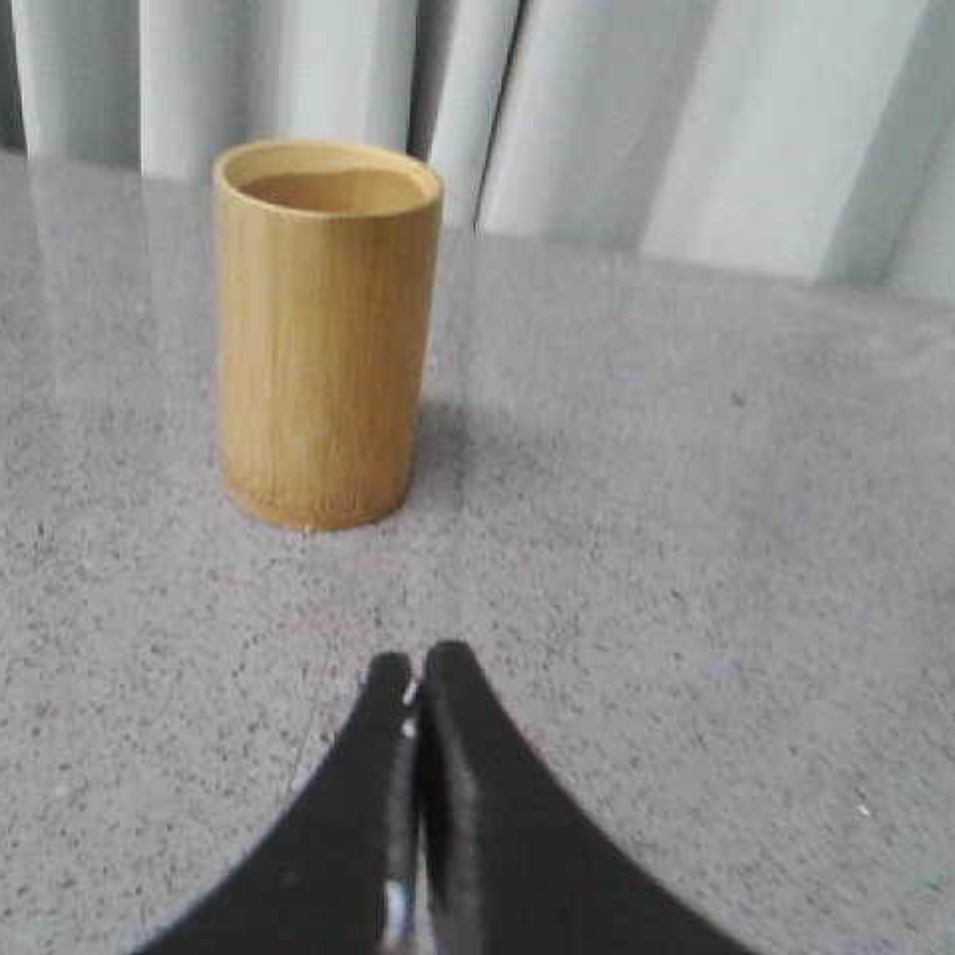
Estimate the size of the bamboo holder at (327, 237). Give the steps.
True span ≈ 14.7 cm
Opposite edges: (329, 142), (329, 528)
Span in the image = 528 - 142 = 386 px
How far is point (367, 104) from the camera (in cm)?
65.3
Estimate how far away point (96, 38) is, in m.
0.680
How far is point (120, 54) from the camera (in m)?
0.693
